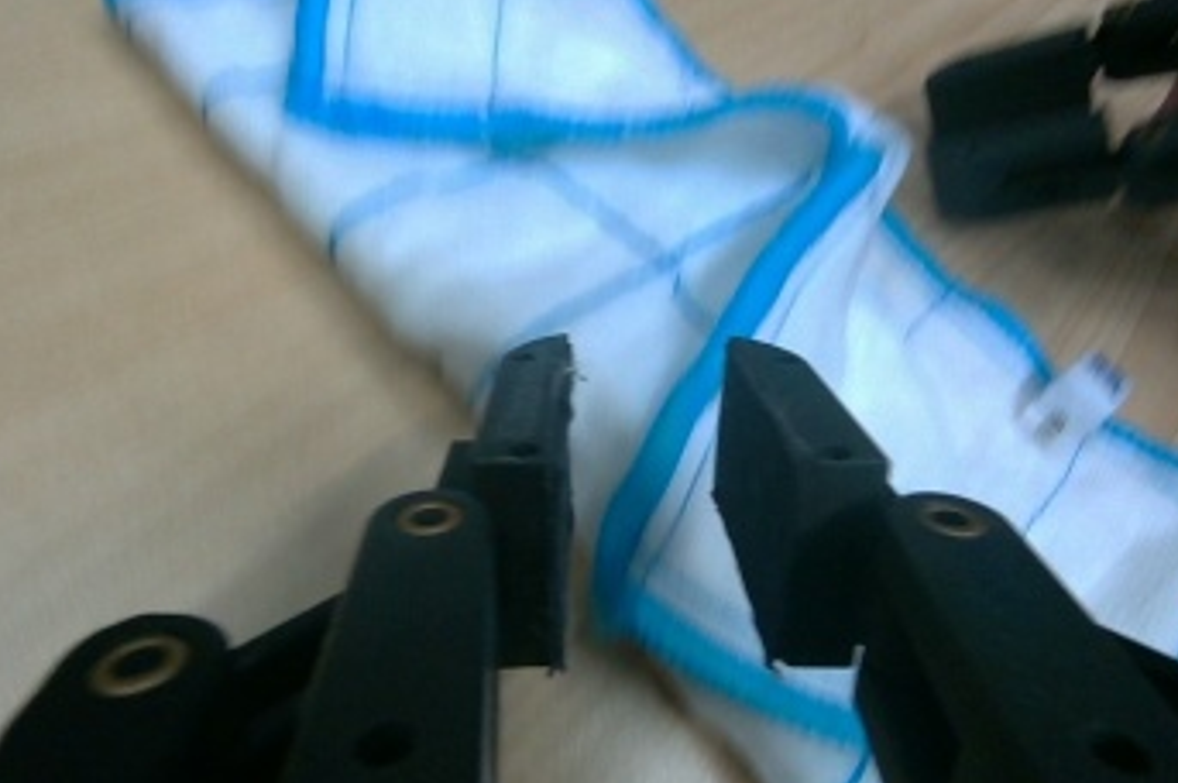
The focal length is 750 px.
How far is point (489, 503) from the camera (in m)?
0.075
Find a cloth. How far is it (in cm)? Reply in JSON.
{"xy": [537, 183], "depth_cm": 16.1}
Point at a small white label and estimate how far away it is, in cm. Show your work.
Position in the image: (1076, 403)
Edges: (1038, 435), (1116, 368)
Size in pixels = √((1116 − 1038)² + (435 − 368)²) = 103 px
True size ≈ 2.5 cm
Depth = focal length × true size ÷ size in pixels = 750 × 2.5 ÷ 103 = 18.2 cm
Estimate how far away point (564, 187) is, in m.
0.162
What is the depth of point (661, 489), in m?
0.111
